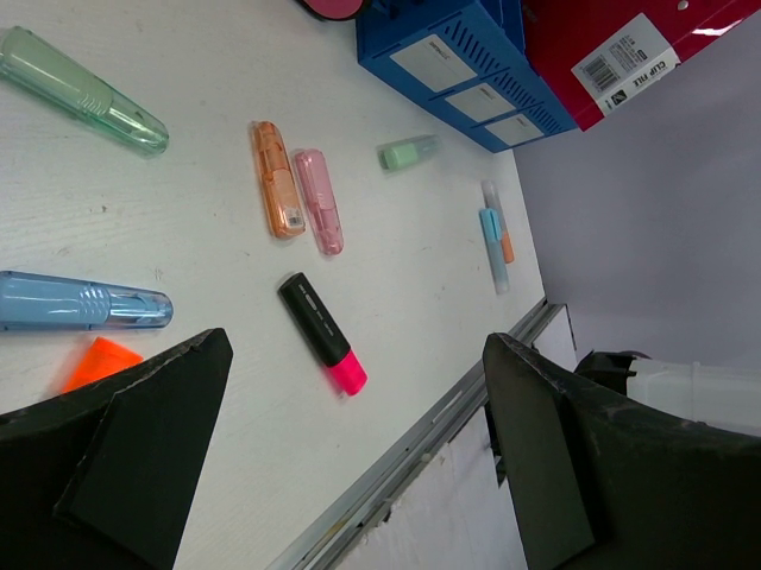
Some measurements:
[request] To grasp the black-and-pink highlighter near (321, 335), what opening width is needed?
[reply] 2.5cm.
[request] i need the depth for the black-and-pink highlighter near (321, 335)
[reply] 35.1cm.
